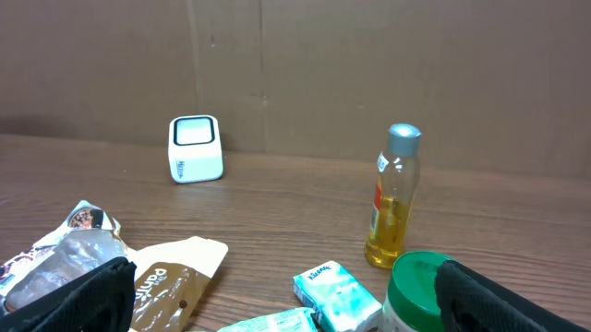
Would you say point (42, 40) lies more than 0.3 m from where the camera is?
yes
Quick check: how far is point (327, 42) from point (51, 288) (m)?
About 0.516 m.
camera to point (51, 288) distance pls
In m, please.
I'd say 0.283 m.
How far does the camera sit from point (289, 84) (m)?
Depth: 0.585 m.
